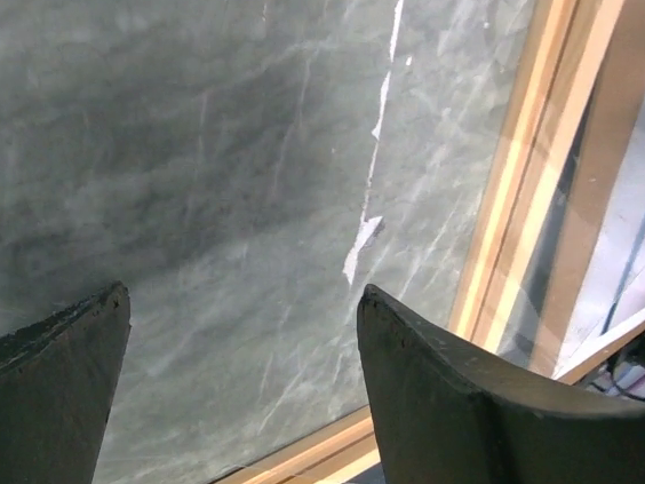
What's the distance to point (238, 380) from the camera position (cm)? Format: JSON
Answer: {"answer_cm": 19.9}
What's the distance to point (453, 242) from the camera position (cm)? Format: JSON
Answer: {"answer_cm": 24.2}
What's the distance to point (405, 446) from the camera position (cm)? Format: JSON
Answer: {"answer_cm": 10.1}
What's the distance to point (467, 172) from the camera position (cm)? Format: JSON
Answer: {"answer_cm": 22.1}
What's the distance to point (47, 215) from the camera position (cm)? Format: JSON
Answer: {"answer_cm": 12.1}
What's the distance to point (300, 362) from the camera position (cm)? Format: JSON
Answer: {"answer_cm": 21.7}
